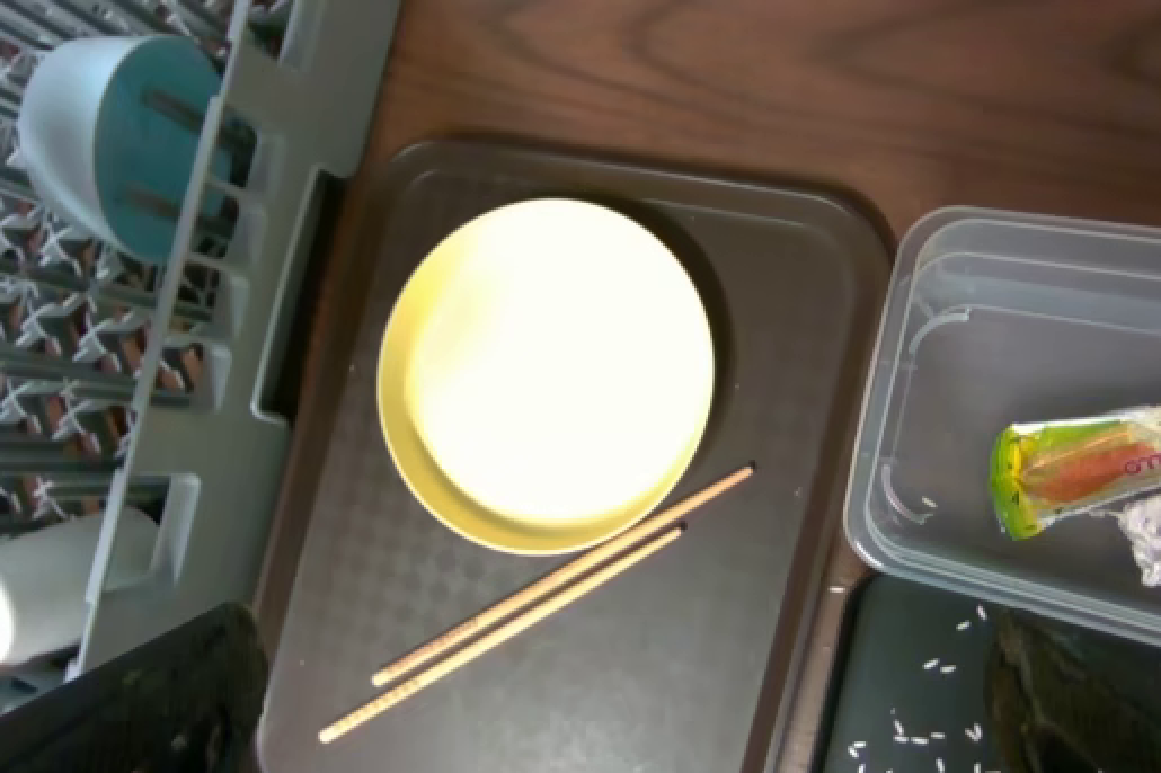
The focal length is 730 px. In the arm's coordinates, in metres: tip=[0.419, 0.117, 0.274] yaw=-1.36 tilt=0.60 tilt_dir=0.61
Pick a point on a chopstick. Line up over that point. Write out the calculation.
Chopstick: at (503, 609)
Where the gripper would land: (766, 539)
Gap right in the picture ≈ -0.139 m
Gap up in the picture ≈ -0.040 m
Picture right, in the arm's axes = (cos(yaw), sin(yaw)) = (cos(-1.36), sin(-1.36)) = (0.209, -0.978)
Picture up, in the arm's axes = (-sin(yaw), cos(yaw)) = (0.978, 0.209)
Move = gap right × picture right + gap up × picture up = -0.139 × (0.209, -0.978) + (-0.040) × (0.978, 0.209) = (-0.068, 0.128) m
Target = tip + move = (0.419, 0.117) + (-0.068, 0.128) = (0.351, 0.245) m
Length of the move = √((-0.068)² + 0.128²) = 0.145 m
Lined up to begin with (within 0.02 m)? 0.145 ≥ 0.02, so no
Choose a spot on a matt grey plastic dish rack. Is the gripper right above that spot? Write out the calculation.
Matt grey plastic dish rack: at (199, 451)
Where the gripper would land: (766, 539)
Gap right in the picture ≈ -0.288 m
Gap up in the picture ≈ 0.043 m
Picture right, in the arm's axes = (cos(yaw), sin(yaw)) = (cos(-1.36), sin(-1.36)) = (0.209, -0.978)
Picture up, in the arm's axes = (-sin(yaw), cos(yaw)) = (0.978, 0.209)
Move = gap right × picture right + gap up × picture up = -0.288 × (0.209, -0.978) + 0.043 × (0.978, 0.209) = (-0.018, 0.291) m
Target = tip + move = (0.419, 0.117) + (-0.018, 0.291) = (0.401, 0.408) m
Length of the move = √((-0.018)² + 0.291²) = 0.292 m
Lined up (within 0.02 m)? 0.292 ≥ 0.02, so no
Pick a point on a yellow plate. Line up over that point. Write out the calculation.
Yellow plate: at (544, 363)
Where the gripper would land: (766, 539)
Gap right in the picture ≈ -0.117 m
Gap up in the picture ≈ 0.093 m
Picture right, in the arm's axes = (cos(yaw), sin(yaw)) = (cos(-1.36), sin(-1.36)) = (0.209, -0.978)
Picture up, in the arm's axes = (-sin(yaw), cos(yaw)) = (0.978, 0.209)
Move = gap right × picture right + gap up × picture up = -0.117 × (0.209, -0.978) + 0.093 × (0.978, 0.209) = (0.067, 0.134) m
Target = tip + move = (0.419, 0.117) + (0.067, 0.134) = (0.486, 0.251) m
Length of the move = √(0.067² + 0.134²) = 0.150 m
Lined up to begin with (within 0.02 m)? 0.150 ≥ 0.02, so no
